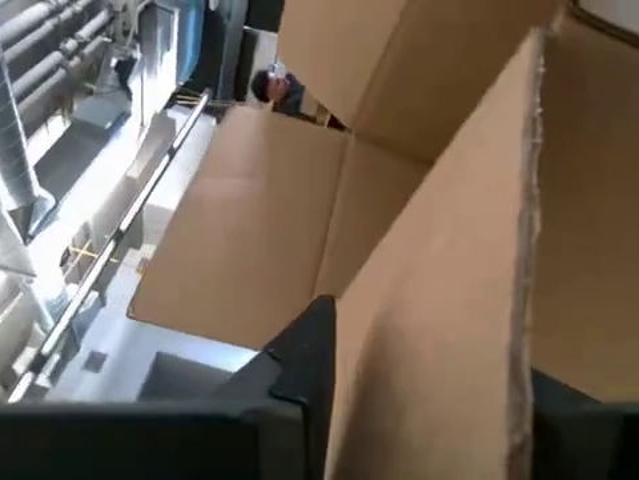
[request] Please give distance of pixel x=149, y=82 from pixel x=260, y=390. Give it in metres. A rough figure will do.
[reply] 3.96 m
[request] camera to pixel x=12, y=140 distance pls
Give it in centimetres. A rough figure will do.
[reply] 213 cm
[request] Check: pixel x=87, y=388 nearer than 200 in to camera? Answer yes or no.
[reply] yes
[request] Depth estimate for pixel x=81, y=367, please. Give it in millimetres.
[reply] 3676 mm
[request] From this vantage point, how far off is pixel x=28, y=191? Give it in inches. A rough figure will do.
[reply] 95 in
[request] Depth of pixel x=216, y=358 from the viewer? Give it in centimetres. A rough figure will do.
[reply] 393 cm
